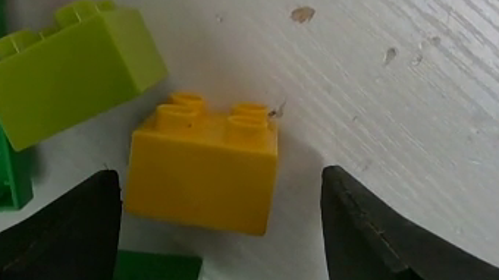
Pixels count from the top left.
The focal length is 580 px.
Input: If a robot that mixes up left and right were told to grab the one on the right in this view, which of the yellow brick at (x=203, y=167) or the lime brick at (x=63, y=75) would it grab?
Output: the lime brick
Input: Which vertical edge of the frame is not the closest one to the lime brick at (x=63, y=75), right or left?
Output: right
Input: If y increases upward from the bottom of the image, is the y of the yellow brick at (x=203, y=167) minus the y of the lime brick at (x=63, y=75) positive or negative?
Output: negative
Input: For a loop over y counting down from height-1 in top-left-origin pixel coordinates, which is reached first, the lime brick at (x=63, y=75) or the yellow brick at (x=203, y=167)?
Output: the yellow brick
